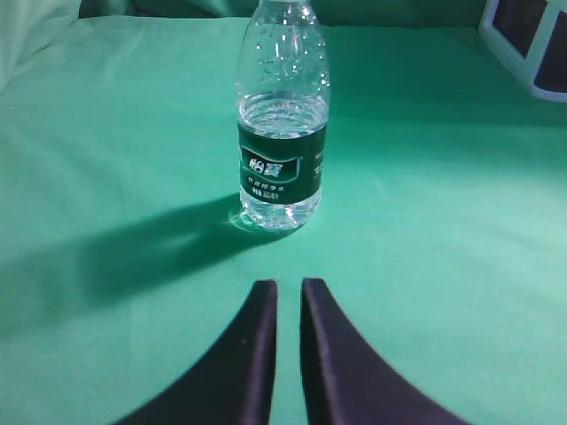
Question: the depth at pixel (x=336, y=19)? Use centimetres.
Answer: I'd estimate 68.5 centimeters.

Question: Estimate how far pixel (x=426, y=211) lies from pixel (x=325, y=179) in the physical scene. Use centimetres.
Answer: Around 8.6 centimeters, point to point.

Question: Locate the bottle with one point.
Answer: (x=282, y=124)

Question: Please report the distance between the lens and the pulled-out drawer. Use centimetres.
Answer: I don't see any pulled-out drawer in this image.

